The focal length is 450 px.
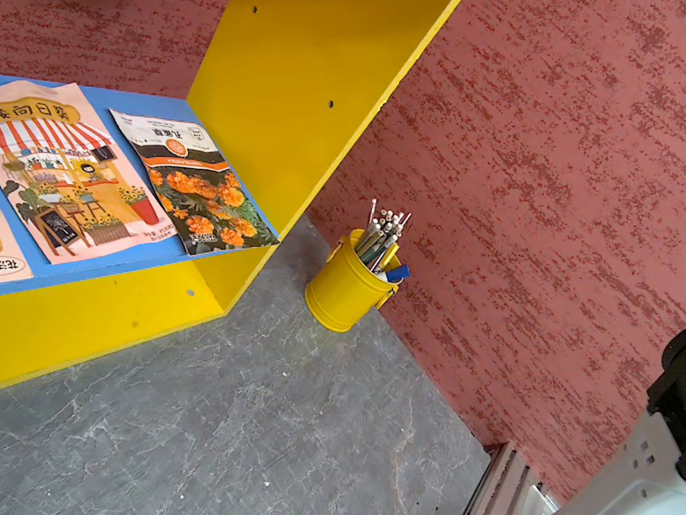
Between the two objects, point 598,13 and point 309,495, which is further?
point 598,13

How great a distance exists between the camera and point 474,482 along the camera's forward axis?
0.66 m

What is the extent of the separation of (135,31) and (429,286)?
1.892ft

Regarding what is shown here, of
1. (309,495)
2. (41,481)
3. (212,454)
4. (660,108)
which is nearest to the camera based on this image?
(41,481)

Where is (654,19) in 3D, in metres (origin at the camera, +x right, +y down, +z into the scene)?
(0.356, -0.256, 0.624)

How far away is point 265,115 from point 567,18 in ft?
1.42

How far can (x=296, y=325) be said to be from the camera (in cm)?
63.1

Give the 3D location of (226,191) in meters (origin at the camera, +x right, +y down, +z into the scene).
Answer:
(-0.123, -0.062, 0.465)

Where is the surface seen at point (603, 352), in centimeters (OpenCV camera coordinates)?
(36.3, 13.1, 69.9)

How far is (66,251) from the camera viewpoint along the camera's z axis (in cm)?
29.7

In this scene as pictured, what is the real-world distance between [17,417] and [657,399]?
0.48 metres

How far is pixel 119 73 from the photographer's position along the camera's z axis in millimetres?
636

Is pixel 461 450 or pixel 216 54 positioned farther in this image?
pixel 461 450

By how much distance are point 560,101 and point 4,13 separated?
0.69m

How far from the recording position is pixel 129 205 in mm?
363

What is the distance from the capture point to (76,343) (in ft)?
1.30

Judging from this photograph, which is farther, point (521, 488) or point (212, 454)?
point (521, 488)

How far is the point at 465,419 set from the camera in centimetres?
81.5

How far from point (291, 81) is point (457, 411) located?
60.9cm

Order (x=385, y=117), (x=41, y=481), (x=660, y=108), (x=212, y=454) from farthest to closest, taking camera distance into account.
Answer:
1. (x=385, y=117)
2. (x=660, y=108)
3. (x=212, y=454)
4. (x=41, y=481)

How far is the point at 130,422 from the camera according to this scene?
0.39 metres

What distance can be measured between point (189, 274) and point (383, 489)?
34.4 centimetres

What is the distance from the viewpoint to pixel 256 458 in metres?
0.46
